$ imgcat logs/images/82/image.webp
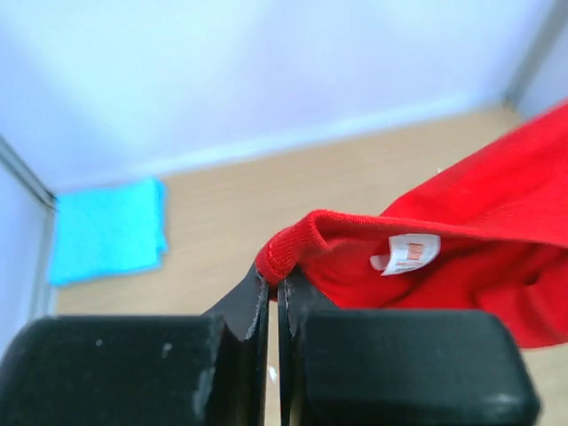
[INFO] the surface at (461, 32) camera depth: 73.6cm
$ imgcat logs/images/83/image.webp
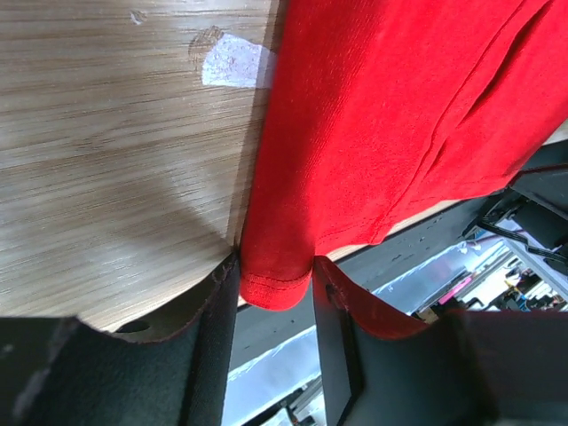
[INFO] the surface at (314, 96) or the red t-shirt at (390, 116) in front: The surface at (314, 96)
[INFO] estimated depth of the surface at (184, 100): 7.9cm
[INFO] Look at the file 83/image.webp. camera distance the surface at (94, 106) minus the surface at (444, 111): -7.4cm
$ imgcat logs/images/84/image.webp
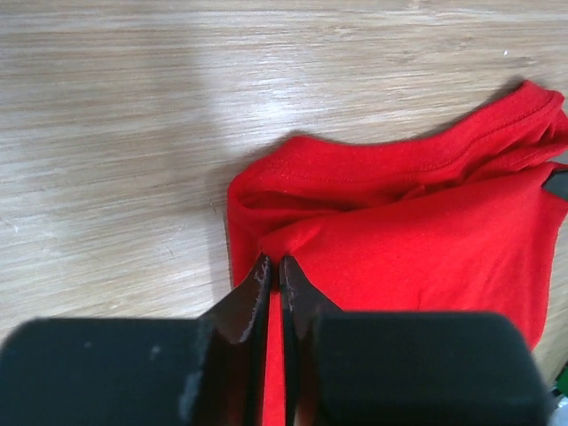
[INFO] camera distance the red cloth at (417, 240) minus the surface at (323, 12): 5.9cm
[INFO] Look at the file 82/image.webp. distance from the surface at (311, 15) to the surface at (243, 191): 36.4cm
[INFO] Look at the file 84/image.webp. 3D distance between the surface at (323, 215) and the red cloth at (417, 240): 6.1cm
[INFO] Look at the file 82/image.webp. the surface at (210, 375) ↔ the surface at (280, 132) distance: 81.7cm
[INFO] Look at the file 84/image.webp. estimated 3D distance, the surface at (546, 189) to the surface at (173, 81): 24.3cm
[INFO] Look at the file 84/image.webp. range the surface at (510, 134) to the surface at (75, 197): 23.1cm
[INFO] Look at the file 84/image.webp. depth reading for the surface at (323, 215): 17.2cm
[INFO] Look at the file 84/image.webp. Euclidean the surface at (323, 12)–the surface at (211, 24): 4.5cm
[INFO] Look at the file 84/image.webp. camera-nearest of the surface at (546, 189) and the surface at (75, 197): The surface at (75, 197)
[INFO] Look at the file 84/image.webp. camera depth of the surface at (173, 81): 12.6cm
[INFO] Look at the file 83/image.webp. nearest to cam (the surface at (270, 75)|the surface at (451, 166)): The surface at (270, 75)
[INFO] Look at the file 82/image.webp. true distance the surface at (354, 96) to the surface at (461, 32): 25.6cm
